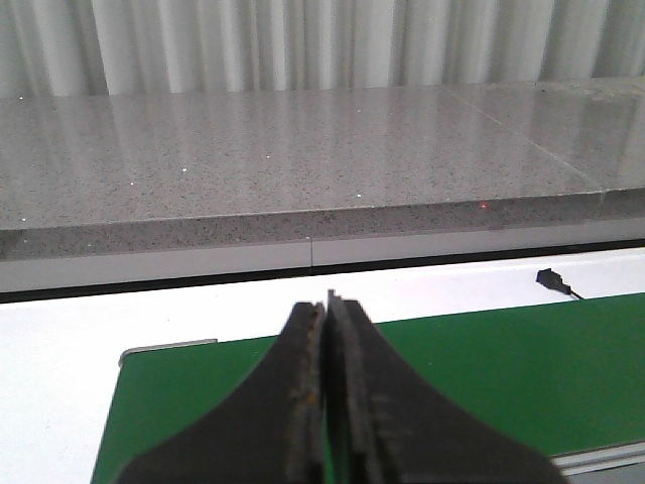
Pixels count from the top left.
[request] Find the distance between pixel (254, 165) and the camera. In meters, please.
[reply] 0.712 m.
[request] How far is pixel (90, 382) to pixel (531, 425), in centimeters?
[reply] 38.9 cm.
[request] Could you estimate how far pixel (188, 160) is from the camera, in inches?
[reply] 28.9 in.
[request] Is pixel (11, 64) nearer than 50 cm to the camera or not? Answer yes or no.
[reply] No.
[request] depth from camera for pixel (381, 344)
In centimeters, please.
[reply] 9.7 cm.
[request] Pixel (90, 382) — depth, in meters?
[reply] 0.475 m.
